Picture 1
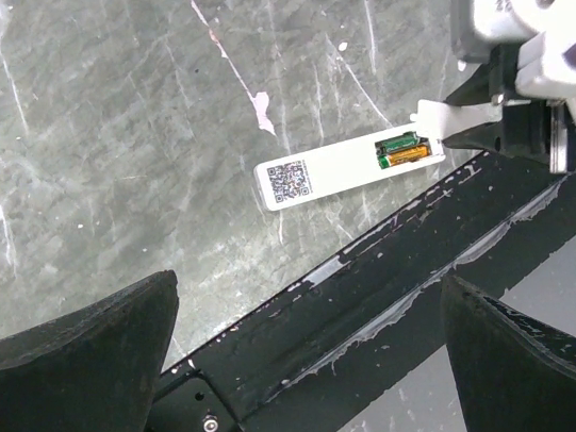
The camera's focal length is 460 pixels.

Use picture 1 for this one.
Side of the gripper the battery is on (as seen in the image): right
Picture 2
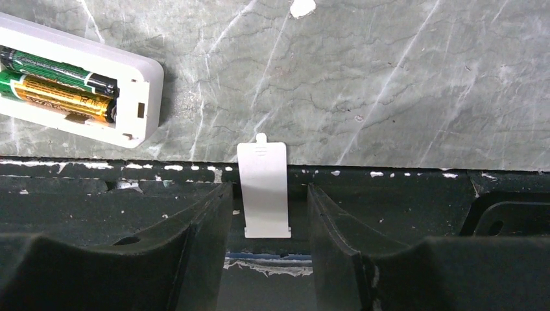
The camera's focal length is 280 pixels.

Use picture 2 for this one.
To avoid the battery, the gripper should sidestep right.
